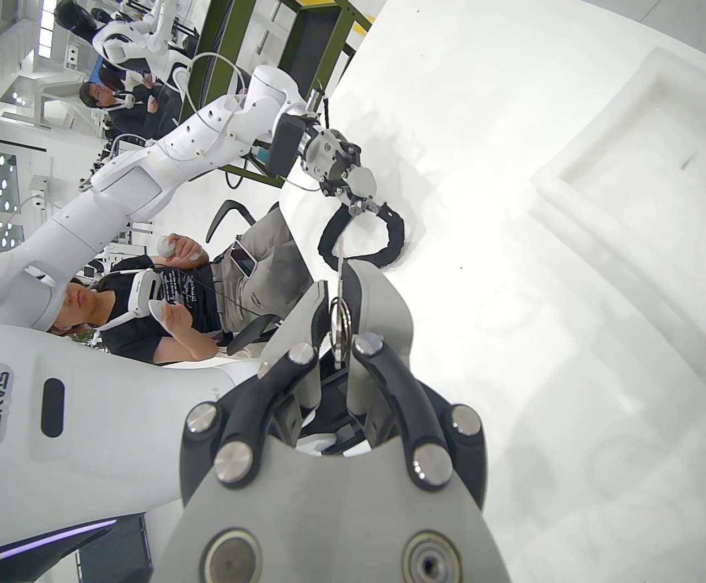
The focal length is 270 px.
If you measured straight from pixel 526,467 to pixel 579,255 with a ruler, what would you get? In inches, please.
About 10.0 inches.
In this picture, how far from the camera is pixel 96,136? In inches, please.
157.5 inches.
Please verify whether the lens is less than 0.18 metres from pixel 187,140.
No
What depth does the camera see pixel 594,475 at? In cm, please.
It's 24.6 centimetres away.
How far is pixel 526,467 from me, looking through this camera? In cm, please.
Pixel 526,467 sits about 29.3 centimetres away.
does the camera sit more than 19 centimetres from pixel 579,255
Yes
